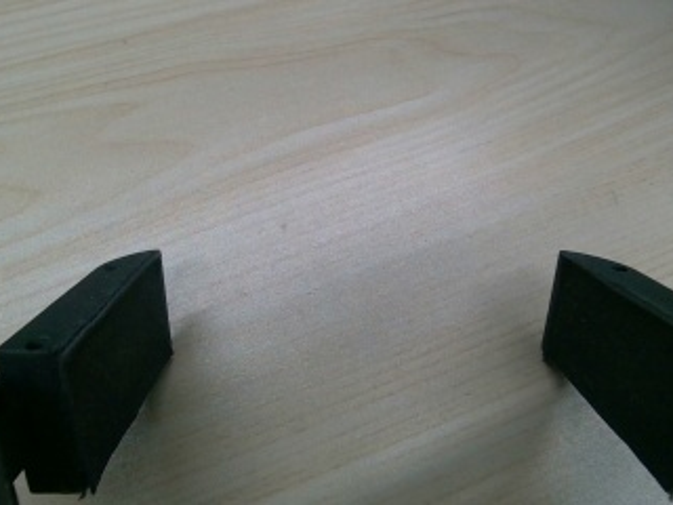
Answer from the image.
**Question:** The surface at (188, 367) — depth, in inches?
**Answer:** 5.1 inches.

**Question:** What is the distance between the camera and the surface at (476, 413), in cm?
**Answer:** 13.0 centimeters.

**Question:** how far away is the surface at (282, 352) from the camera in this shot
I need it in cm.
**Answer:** 13.3 centimeters.

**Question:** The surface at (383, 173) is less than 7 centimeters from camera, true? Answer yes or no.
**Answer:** No.

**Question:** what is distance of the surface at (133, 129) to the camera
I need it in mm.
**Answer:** 165 millimeters.

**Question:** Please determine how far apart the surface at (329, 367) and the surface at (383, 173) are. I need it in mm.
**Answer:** 70 millimeters.

